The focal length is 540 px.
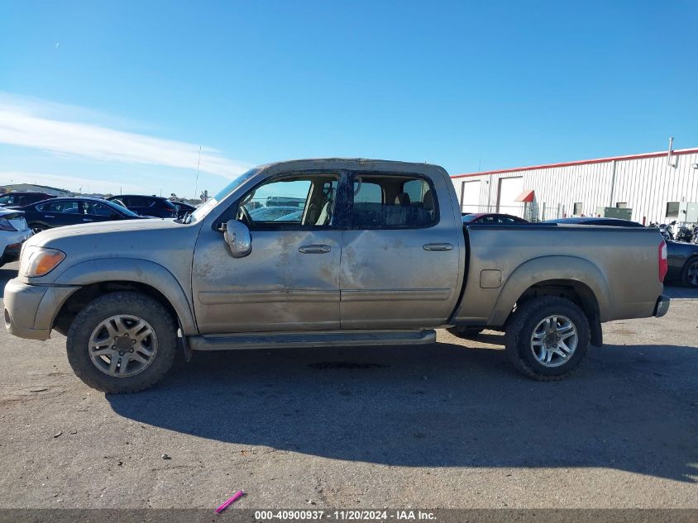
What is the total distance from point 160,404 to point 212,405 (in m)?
0.42

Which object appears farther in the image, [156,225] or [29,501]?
[156,225]

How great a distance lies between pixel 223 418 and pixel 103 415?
909 mm

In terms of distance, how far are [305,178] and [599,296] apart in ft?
9.81

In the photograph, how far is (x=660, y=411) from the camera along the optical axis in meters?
4.43

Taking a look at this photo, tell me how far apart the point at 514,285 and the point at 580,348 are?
890 millimetres

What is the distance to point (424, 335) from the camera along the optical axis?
4.82m

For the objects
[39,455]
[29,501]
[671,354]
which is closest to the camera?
[29,501]

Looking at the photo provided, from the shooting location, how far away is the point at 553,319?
506 centimetres

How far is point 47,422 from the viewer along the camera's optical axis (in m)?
3.90

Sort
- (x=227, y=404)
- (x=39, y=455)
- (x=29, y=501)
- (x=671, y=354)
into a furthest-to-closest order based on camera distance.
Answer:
(x=671, y=354), (x=227, y=404), (x=39, y=455), (x=29, y=501)

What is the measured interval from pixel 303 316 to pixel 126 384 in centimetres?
156

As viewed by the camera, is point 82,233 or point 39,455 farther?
point 82,233

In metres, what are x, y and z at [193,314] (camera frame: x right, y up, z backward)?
(-1.30, -0.44, -4.48)

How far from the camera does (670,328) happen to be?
7.63 metres

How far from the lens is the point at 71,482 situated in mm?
3120

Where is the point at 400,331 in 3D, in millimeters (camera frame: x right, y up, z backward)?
(472, -641, -4890)

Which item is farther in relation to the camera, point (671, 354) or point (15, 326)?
point (671, 354)

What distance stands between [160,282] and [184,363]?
49.7 inches

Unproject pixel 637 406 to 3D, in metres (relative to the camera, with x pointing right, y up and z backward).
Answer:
(2.44, -1.22, -4.53)

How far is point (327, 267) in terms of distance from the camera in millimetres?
4606

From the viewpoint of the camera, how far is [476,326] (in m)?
5.28

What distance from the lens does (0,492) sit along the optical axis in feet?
9.82
